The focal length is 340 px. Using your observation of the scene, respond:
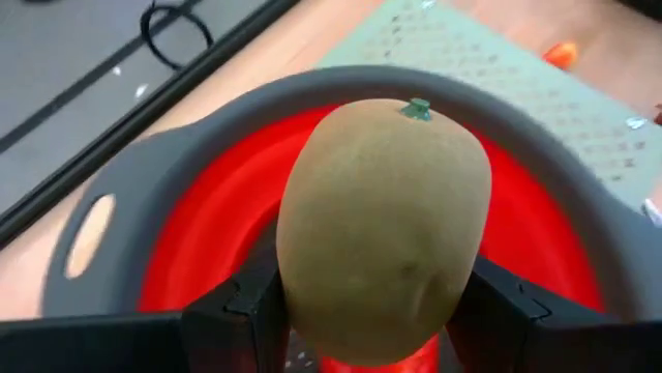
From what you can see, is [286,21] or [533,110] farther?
[286,21]

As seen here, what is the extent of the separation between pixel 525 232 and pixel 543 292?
0.10m

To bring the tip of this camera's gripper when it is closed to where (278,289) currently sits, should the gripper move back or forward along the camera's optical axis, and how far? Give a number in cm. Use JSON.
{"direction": "back", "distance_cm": 3.3}

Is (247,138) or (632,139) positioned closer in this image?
(247,138)

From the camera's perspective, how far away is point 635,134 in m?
0.22

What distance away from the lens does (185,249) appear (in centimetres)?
15.4

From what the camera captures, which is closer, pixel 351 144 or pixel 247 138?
pixel 351 144

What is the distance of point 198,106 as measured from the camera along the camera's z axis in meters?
0.43

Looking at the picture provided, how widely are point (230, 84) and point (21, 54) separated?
187.2 centimetres

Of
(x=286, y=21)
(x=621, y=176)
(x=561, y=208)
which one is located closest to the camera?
(x=561, y=208)

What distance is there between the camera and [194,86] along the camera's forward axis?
0.44m

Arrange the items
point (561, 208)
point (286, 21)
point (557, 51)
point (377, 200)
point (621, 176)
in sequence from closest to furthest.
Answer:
point (377, 200)
point (561, 208)
point (621, 176)
point (557, 51)
point (286, 21)

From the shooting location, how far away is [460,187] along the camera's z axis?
0.07m

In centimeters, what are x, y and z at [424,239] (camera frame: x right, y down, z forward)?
(1.8, 1.0, 6.7)

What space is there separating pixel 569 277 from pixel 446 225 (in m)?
0.11

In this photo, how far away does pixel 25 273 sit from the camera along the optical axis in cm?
36.0

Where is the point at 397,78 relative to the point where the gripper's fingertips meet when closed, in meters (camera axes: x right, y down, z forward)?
(0.019, -0.070, 0.043)

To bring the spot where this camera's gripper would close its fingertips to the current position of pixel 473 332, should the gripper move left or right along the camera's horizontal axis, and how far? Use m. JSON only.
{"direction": "right", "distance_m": 0.023}

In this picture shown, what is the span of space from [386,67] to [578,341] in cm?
13.2

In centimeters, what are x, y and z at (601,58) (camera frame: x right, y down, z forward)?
(35.1, -17.2, 43.4)

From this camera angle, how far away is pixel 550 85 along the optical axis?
24.0 cm

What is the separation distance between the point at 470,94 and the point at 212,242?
13.9 cm

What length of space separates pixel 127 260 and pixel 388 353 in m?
0.11

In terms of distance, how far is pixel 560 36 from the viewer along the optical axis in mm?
448

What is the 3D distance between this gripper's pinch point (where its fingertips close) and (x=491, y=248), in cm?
9.1

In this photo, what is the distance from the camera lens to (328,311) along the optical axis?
7.4 centimetres

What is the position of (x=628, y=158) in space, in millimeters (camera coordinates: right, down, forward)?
(194, -21, 218)
